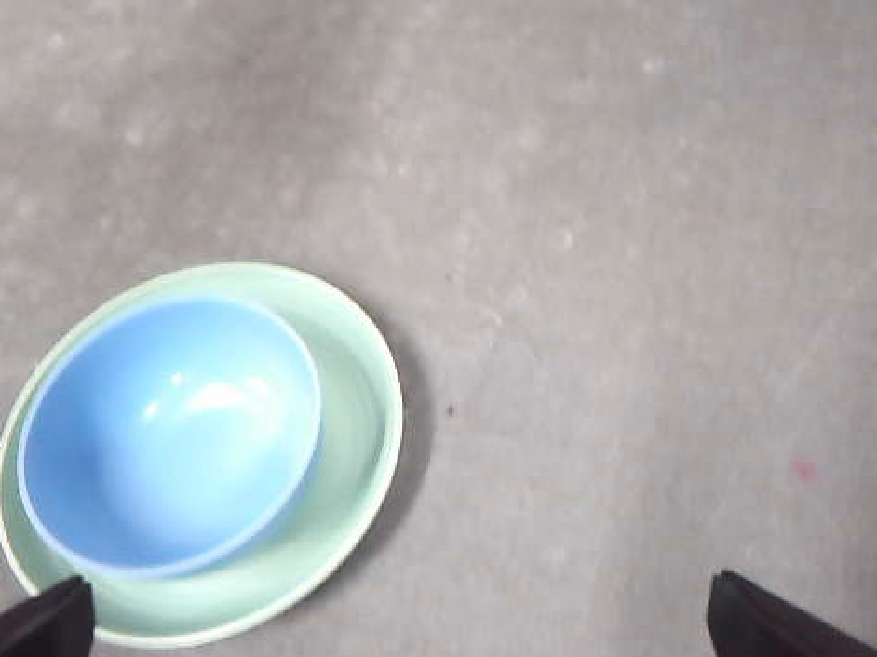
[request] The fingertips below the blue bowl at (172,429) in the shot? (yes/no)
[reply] Yes
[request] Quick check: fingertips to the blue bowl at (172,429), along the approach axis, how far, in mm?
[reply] 291 millimetres
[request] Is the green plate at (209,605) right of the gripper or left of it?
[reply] Left
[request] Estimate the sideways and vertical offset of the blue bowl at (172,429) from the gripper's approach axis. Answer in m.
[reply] Left 0.117 metres and down 0.097 metres
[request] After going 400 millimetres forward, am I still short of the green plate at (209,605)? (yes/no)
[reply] No
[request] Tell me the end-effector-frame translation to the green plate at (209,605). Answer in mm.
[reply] Left 87 millimetres, down 153 millimetres and forward 217 millimetres
